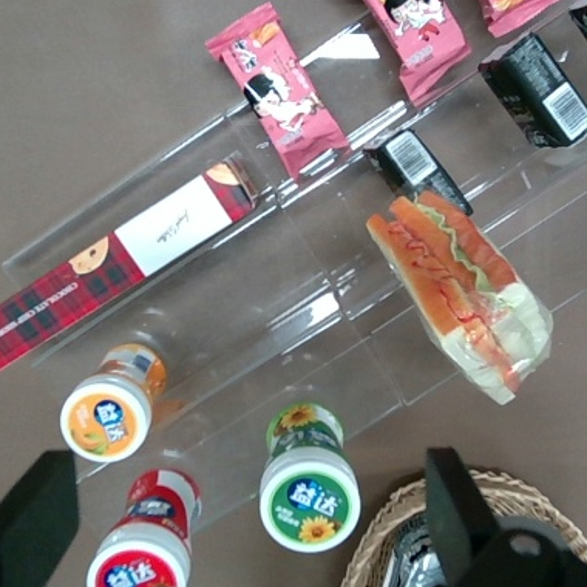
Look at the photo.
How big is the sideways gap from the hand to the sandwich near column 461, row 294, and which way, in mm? 91 millimeters right
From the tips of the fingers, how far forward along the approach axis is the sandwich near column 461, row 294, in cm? 14.2 centimeters
